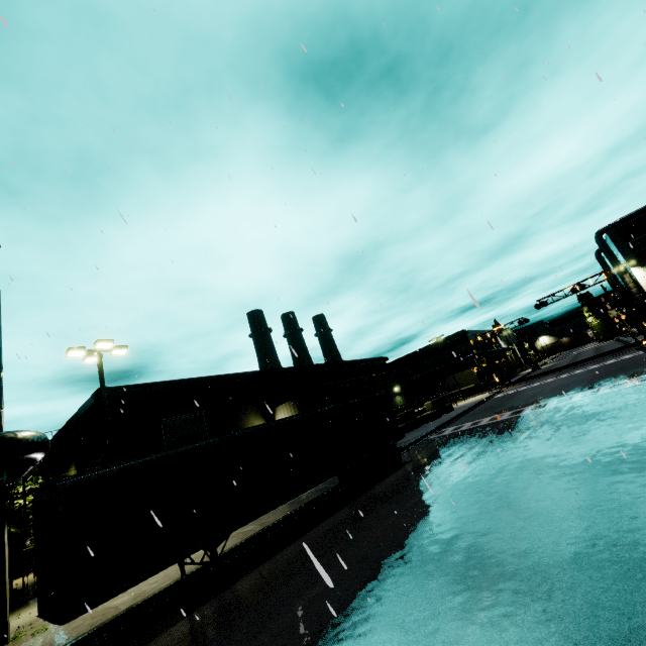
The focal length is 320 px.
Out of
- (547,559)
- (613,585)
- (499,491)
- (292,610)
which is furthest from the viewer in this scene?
(499,491)

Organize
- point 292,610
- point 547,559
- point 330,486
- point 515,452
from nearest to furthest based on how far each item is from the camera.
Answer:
1. point 547,559
2. point 292,610
3. point 515,452
4. point 330,486

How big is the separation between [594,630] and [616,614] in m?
0.39

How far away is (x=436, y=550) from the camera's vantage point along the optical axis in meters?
6.97

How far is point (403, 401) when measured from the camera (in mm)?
38031

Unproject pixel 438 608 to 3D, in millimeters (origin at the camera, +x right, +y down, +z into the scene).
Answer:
(1832, 4521, 5121)

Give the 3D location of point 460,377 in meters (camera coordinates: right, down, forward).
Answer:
(22.61, 8.86, 53.00)

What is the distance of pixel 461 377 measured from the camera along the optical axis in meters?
52.9

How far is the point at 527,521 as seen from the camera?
6.85 metres

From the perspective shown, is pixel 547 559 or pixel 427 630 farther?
pixel 547 559

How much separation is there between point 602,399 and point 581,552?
15.0 meters

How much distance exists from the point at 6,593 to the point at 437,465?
16.1 m

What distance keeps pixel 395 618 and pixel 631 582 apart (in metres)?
3.36

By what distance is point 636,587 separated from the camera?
164 inches

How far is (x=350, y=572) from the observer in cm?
734

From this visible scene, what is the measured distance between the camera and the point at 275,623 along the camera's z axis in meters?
6.36

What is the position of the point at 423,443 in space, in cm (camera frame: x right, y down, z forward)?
(702, 843, 2258)

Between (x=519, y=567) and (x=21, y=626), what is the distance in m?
17.4

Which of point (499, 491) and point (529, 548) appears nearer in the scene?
point (529, 548)

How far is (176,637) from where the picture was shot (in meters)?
7.21

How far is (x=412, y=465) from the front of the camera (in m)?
16.5

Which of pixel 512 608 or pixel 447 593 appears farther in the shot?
pixel 447 593

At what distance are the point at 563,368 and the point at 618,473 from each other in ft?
134
